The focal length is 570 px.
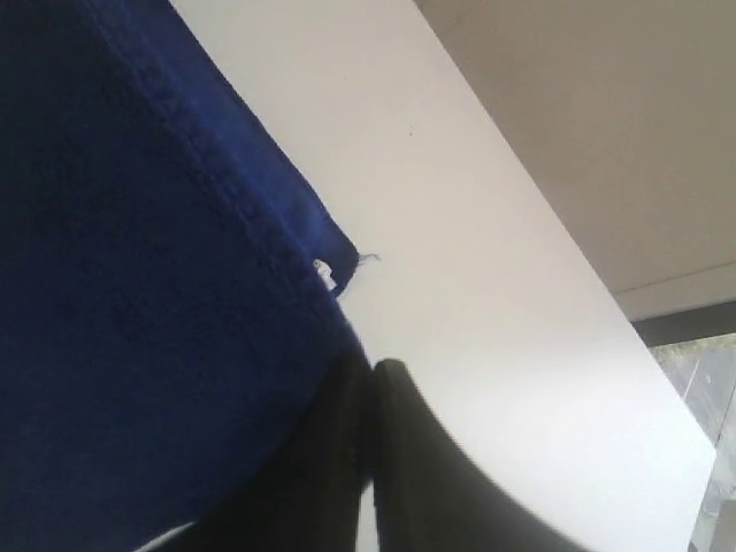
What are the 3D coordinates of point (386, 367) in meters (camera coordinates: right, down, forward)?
(0.004, 0.023, 0.112)

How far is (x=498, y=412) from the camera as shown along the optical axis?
39.1 cm

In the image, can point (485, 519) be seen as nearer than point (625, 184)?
Yes

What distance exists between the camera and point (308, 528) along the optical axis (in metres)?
0.062

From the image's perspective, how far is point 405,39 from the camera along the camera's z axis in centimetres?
45.7

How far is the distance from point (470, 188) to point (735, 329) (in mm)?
694

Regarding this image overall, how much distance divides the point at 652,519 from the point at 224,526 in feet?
1.591

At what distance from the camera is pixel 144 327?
147 mm

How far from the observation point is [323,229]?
1.150ft

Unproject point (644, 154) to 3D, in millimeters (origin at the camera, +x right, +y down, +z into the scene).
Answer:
(372, -131, 767)

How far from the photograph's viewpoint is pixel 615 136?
2.535 ft

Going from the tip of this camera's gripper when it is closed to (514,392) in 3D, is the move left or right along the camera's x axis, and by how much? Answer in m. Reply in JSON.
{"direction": "right", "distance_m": 0.106}

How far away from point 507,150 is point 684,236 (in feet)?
1.597

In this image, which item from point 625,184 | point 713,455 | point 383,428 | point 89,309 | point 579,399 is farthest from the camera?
point 625,184

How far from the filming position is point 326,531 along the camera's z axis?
61 millimetres

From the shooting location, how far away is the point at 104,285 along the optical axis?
146mm

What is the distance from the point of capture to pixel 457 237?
421mm

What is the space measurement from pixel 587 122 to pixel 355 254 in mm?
559

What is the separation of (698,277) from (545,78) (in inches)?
15.40

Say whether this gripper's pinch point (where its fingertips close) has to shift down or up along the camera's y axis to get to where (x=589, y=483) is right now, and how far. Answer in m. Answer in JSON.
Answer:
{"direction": "down", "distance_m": 0.137}

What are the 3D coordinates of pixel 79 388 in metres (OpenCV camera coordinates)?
(-0.072, 0.034, 0.144)

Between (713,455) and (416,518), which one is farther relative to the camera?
(713,455)

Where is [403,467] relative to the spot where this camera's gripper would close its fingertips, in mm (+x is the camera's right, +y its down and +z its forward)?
(5, -3, -43)

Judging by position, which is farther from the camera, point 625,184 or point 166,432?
point 625,184

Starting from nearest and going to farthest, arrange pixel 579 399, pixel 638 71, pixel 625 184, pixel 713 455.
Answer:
pixel 579 399
pixel 713 455
pixel 638 71
pixel 625 184

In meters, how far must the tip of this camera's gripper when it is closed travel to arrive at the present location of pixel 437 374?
0.260
